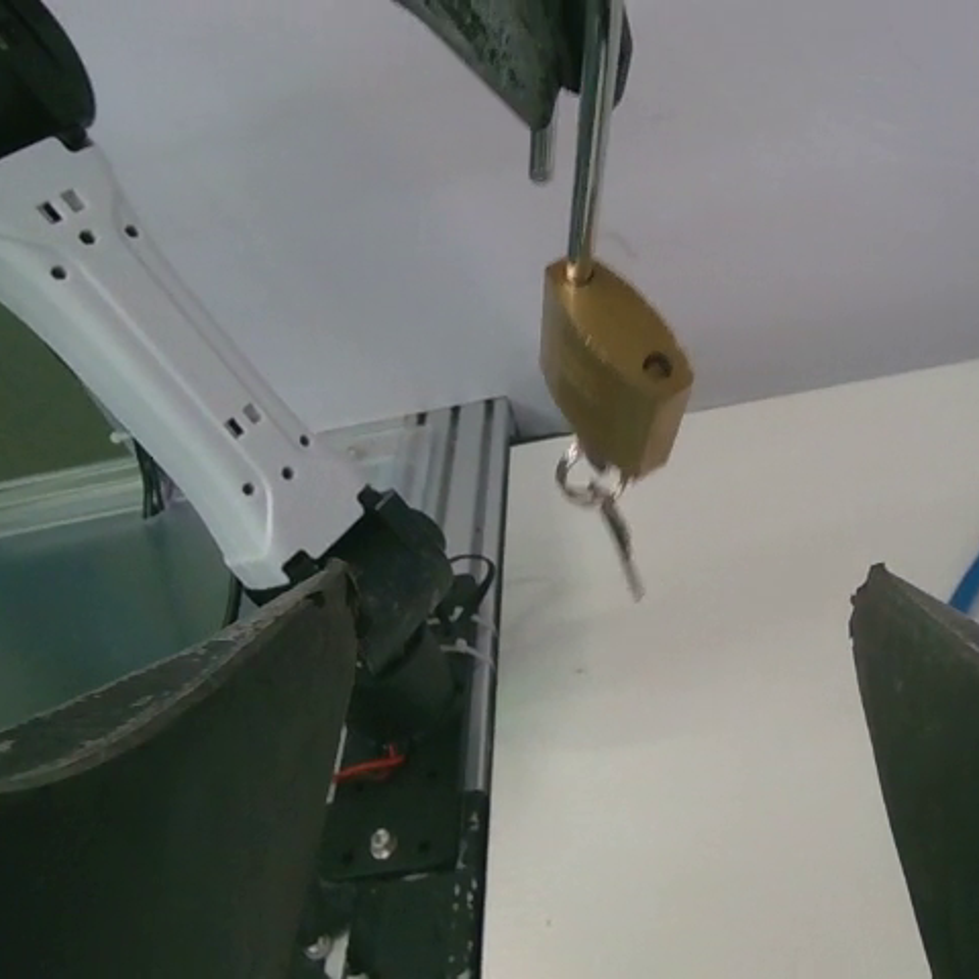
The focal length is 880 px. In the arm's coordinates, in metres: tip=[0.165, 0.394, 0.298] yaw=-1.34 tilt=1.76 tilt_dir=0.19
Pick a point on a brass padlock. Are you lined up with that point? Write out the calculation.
Brass padlock: pixel (619, 372)
Spot straight below the gripper: below the image
Gap right in the image ~ 0.009 m
Gap up in the image ~ 0.011 m
Image right, in the arm's axes = (cos(yaw), sin(yaw)) = (cos(-1.34), sin(-1.34)) = (0.229, -0.973)
Image up, in the arm's axes = (-sin(yaw), cos(yaw)) = (0.973, 0.229)
Move = gap right * image right + gap up * image up = 0.009 * (0.229, -0.973) + 0.011 * (0.973, 0.229) = (0.013, -0.006) m
New position = tip + move = (0.165, 0.394) + (0.013, -0.006) = (0.178, 0.388) m
Length of the move = sqrt(0.013**2 + (-0.006)**2) = 0.014 m
Lined up (within 0.02 m)? 0.014 < 0.02, so yes
